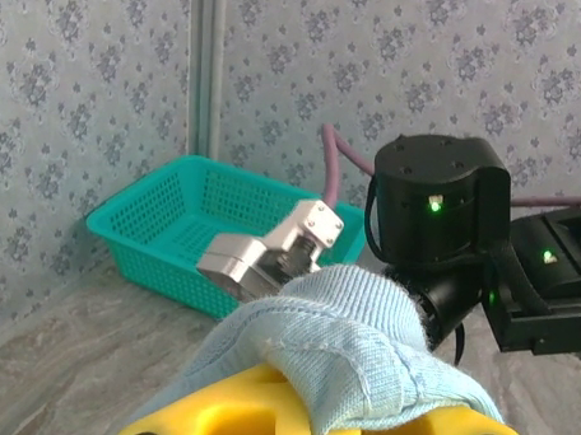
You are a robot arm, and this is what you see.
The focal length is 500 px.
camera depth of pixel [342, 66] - 0.751 m
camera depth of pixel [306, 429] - 0.066 m
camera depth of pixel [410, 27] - 0.681 m
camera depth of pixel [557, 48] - 0.614 m
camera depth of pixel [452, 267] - 0.289 m
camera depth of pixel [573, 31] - 0.597 m
